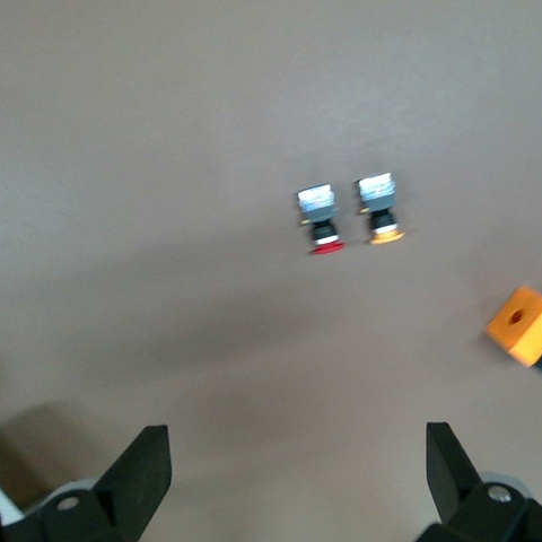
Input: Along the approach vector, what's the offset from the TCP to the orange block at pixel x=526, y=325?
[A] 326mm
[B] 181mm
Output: [A] 326mm
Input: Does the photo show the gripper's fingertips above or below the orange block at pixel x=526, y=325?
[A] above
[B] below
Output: [B] below
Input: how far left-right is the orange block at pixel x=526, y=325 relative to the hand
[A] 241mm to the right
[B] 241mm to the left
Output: [A] 241mm to the right
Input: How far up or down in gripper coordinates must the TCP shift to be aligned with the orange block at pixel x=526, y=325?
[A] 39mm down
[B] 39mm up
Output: [A] 39mm down
